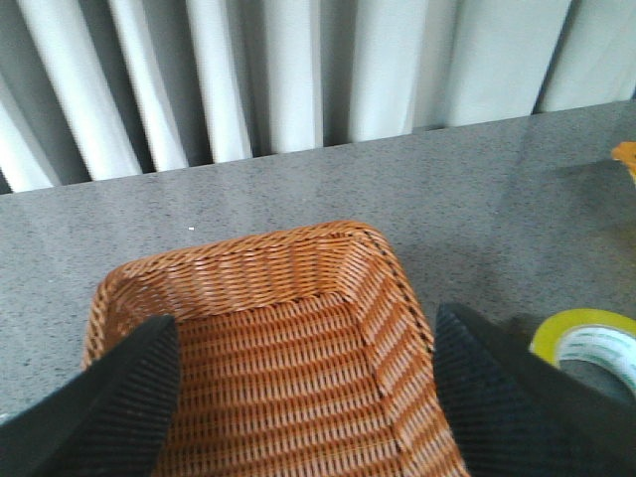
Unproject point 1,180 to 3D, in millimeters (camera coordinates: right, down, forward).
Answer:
(-380, -43, 589)

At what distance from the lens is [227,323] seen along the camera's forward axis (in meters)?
0.428

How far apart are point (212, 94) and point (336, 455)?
15.58 inches

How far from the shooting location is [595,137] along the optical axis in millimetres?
642

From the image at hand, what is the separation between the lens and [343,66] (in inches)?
23.24

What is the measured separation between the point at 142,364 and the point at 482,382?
6.1 cm

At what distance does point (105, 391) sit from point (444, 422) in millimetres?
290

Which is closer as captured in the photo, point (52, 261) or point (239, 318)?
point (239, 318)

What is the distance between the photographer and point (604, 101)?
682mm

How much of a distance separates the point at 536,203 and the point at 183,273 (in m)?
0.393

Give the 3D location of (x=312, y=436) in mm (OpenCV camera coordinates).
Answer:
(-4, 161, 358)

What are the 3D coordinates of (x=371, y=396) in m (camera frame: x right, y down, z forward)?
(0.041, 0.139, 0.379)

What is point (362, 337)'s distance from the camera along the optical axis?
415 mm

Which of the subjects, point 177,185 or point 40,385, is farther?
point 177,185

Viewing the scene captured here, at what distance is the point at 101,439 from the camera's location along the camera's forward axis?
74 millimetres

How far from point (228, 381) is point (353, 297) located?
0.128 m

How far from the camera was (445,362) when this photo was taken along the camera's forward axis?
104mm

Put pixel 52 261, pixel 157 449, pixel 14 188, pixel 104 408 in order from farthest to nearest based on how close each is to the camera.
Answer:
pixel 14 188
pixel 52 261
pixel 157 449
pixel 104 408

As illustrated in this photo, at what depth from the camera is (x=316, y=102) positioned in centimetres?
58.9

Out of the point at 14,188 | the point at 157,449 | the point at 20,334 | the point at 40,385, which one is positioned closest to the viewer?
the point at 157,449

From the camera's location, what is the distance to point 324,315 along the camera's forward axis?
0.429m

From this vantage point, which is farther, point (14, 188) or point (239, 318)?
point (14, 188)
